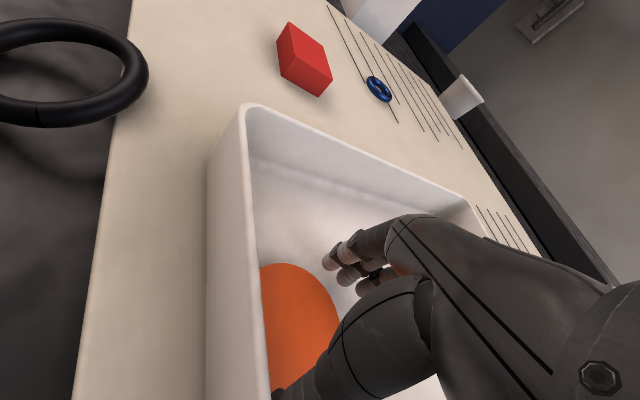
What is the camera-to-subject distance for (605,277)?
0.87 m

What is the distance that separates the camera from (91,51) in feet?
0.68

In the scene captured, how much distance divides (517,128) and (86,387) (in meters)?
2.50

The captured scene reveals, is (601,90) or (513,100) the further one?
(513,100)

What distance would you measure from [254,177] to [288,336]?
0.348 feet

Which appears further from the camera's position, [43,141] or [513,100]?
[513,100]

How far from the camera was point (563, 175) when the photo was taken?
1.78 m

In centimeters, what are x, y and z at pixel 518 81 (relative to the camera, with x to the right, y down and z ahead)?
(144.6, -86.4, 205.6)

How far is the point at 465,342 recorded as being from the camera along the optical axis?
54 mm

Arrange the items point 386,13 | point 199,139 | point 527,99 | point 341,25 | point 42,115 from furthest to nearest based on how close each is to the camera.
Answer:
point 527,99
point 386,13
point 341,25
point 199,139
point 42,115

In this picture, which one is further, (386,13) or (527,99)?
(527,99)

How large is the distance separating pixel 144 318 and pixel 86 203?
79 mm

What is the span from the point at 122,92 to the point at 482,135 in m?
1.29

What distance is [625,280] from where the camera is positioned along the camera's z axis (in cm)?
152.0

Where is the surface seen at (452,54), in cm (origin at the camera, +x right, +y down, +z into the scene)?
(116.5, -128.0, 248.1)

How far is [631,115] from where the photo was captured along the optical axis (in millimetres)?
1597

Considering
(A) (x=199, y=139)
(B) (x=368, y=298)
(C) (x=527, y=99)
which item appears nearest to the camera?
(B) (x=368, y=298)

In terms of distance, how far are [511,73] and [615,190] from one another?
3.441ft

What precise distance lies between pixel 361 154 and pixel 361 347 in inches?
6.72

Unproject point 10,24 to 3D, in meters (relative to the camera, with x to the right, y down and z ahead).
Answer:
(-0.177, -0.100, 0.161)

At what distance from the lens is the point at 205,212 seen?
0.17m

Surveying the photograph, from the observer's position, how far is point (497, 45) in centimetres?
220.5

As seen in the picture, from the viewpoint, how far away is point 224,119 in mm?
219
